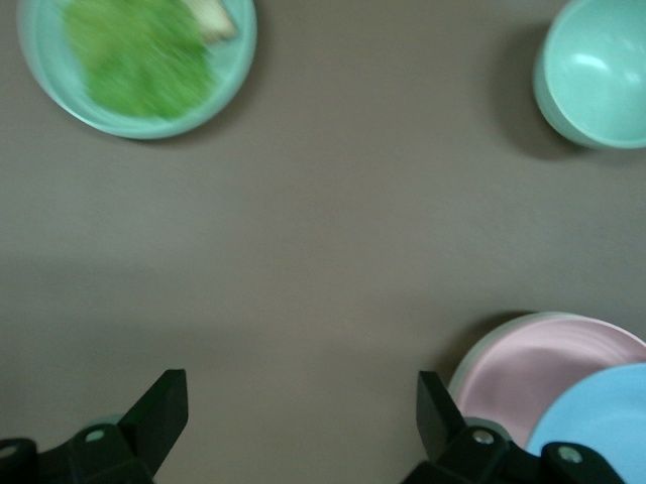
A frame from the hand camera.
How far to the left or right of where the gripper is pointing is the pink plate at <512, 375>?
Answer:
Best guess: 6.9 inches right.
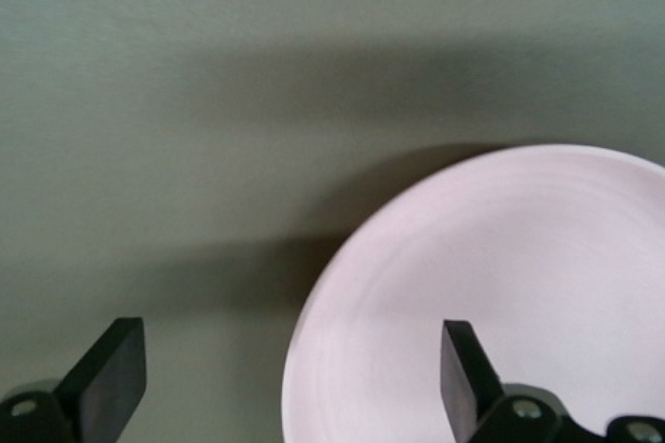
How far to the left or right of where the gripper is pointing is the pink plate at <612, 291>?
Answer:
Best guess: 5.1 inches right.
